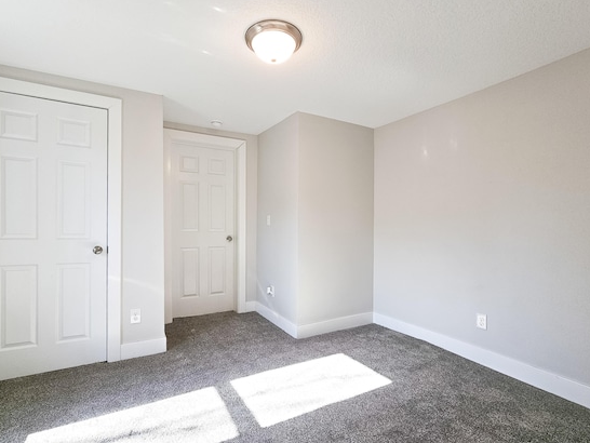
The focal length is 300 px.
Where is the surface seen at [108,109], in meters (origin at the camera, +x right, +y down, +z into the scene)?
(-1.55, -0.92, 2.48)

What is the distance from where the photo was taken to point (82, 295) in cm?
235

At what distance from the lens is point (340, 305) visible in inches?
131

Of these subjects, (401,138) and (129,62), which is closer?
(129,62)

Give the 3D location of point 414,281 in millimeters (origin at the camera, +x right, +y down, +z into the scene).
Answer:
(1235, 630, 3125)

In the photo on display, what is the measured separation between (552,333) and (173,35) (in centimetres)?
320

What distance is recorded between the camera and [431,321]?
9.66 ft

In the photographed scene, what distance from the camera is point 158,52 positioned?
2.04 metres

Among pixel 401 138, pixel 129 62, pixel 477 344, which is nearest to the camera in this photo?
pixel 129 62

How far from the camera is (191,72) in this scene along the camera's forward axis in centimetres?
231

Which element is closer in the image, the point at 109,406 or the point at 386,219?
the point at 109,406

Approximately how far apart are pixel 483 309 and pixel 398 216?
121cm

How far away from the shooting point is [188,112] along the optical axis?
3.16 meters

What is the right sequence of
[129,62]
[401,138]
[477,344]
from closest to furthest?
[129,62]
[477,344]
[401,138]

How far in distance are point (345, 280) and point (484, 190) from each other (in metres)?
1.58

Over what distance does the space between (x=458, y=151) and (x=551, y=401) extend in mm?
1987

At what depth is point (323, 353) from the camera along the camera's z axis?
8.64 feet

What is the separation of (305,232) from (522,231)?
1.79m

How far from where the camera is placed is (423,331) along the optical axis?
118 inches

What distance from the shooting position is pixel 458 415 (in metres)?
1.79

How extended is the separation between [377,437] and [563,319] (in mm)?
1563

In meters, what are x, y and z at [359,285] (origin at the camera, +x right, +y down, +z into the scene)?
(0.74, 0.75, 3.47)

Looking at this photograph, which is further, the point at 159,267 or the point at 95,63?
the point at 159,267
